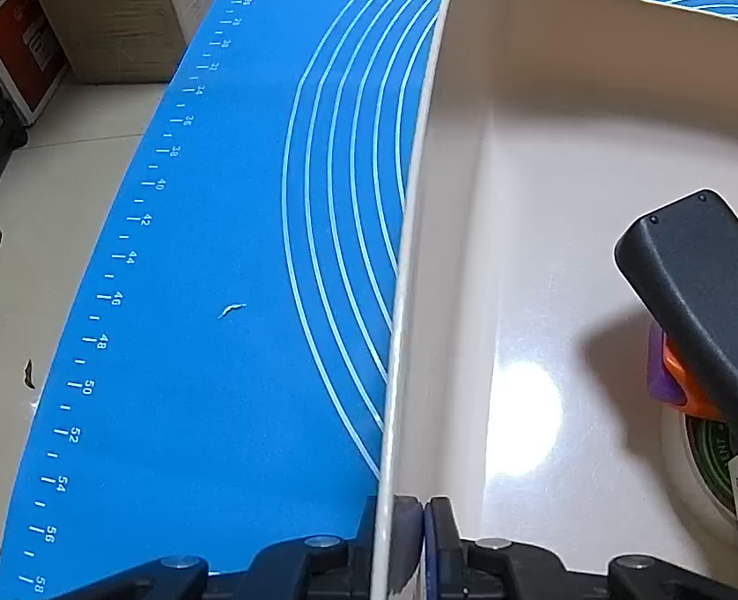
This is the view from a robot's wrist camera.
Query: distance from the surface at (x=191, y=164) to the beige plastic bin at (x=584, y=148), in centimeters? No need to be exact.
Result: 18
Query: Is a blue mat in the frame? Yes or no?
Result: yes
Query: Where in the image do you see the tape roll, and how far from the camera (in centimeters)?
Result: (x=717, y=475), 18 centimeters
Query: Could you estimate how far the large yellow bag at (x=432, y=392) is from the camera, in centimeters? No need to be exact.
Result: can't see any large yellow bag
